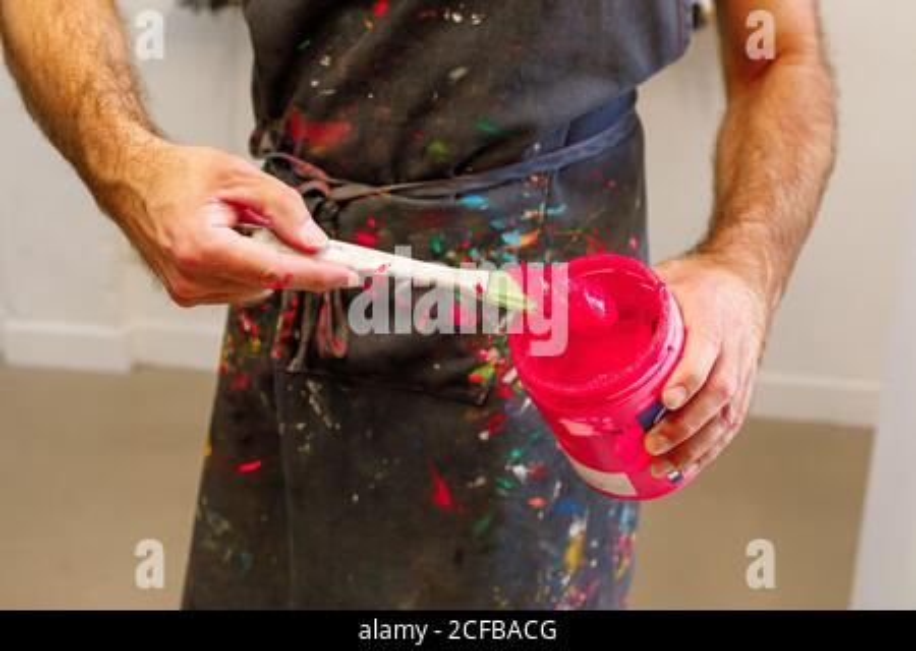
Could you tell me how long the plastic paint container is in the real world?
15.4 centimetres.
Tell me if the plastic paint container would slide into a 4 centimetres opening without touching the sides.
No.
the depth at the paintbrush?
103.7 centimetres.
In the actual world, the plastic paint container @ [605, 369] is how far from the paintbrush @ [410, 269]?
14.9 centimetres.
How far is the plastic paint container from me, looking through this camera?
108.8 centimetres.
